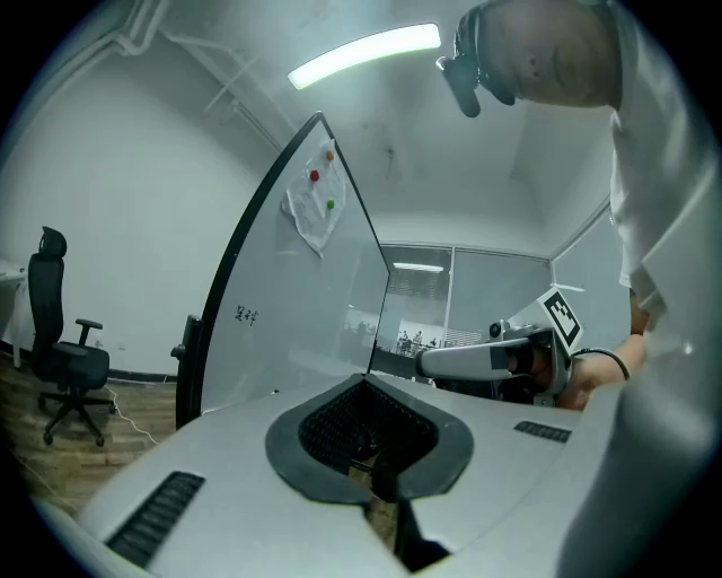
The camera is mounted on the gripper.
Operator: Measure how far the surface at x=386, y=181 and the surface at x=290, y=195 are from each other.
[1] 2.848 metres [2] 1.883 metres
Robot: 1
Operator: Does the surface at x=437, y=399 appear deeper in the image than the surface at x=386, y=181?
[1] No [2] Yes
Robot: 1
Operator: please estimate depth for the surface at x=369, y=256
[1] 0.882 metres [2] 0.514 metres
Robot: 1
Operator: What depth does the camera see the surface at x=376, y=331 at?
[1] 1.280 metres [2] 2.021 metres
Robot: 1
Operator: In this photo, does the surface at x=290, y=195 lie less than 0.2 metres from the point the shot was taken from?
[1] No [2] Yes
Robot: 1
